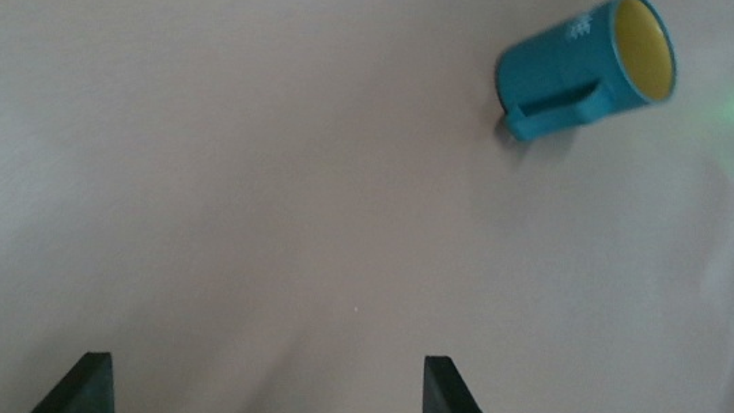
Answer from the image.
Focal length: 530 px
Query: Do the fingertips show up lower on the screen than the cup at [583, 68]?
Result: yes
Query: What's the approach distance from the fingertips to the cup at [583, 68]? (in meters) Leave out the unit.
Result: 0.194
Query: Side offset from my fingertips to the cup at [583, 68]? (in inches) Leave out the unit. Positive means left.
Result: -7.7
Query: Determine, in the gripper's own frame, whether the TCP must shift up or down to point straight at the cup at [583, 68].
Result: up
